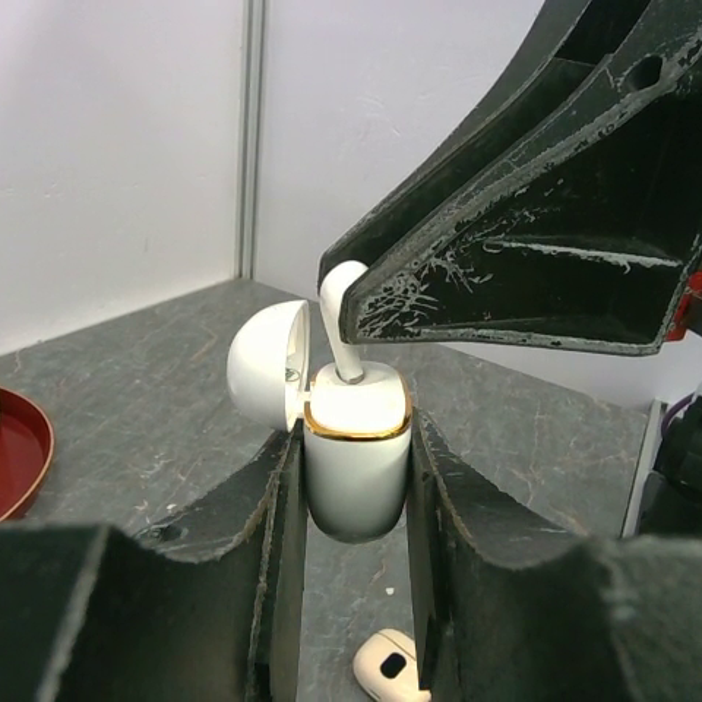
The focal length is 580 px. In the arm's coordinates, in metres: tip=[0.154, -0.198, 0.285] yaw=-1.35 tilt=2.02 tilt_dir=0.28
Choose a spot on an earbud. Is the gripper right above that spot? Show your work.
Earbud: at (332, 313)
Spot straight below the gripper: (360, 425)
Offset right in the picture ~ -0.009 m
Offset up in the picture ~ -0.004 m
Picture right, in the arm's axes = (cos(yaw), sin(yaw)) = (cos(-1.35), sin(-1.35)) = (0.219, -0.976)
Picture up, in the arm's axes = (-sin(yaw), cos(yaw)) = (0.976, 0.219)
Move = offset right * picture right + offset up * picture up = -0.009 * (0.219, -0.976) + (-0.004) * (0.976, 0.219) = (-0.006, 0.008) m
New position = tip + move = (0.154, -0.198) + (-0.006, 0.008) = (0.148, -0.190) m
Distance to move = sqrt((-0.006)**2 + 0.008**2) = 0.010 m
Lined up (within 0.02 m)? 0.010 < 0.02, so yes
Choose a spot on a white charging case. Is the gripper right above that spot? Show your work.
White charging case: at (359, 476)
Spot straight below the gripper: (360, 425)
Offset right in the picture ~ 0.000 m
Offset up in the picture ~ -0.028 m
Picture right, in the arm's axes = (cos(yaw), sin(yaw)) = (cos(-1.35), sin(-1.35)) = (0.219, -0.976)
Picture up, in the arm's axes = (-sin(yaw), cos(yaw)) = (0.976, 0.219)
Move = offset right * picture right + offset up * picture up = 0.000 * (0.219, -0.976) + (-0.028) * (0.976, 0.219) = (-0.027, -0.006) m
New position = tip + move = (0.154, -0.198) + (-0.027, -0.006) = (0.127, -0.204) m
Distance to move = sqrt((-0.027)**2 + (-0.006)**2) = 0.028 m
Lined up (within 0.02 m)? 0.028 >= 0.02, so no
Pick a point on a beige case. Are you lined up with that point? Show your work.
Beige case: at (395, 667)
Spot straight below the gripper: (360, 425)
Offset right in the picture ~ 0.048 m
Offset up in the picture ~ 0.121 m, ignoring height (the point only appears below the landing spot because of the viewpoint)
Picture right, in the arm's axes = (cos(yaw), sin(yaw)) = (cos(-1.35), sin(-1.35)) = (0.219, -0.976)
Picture up, in the arm's axes = (-sin(yaw), cos(yaw)) = (0.976, 0.219)
Move = offset right * picture right + offset up * picture up = 0.048 * (0.219, -0.976) + 0.121 * (0.976, 0.219) = (0.129, -0.020) m
New position = tip + move = (0.154, -0.198) + (0.129, -0.020) = (0.283, -0.218) m
Distance to move = sqrt(0.129**2 + (-0.020)**2) = 0.131 m
Lined up (within 0.02 m)? 0.131 >= 0.02, so no
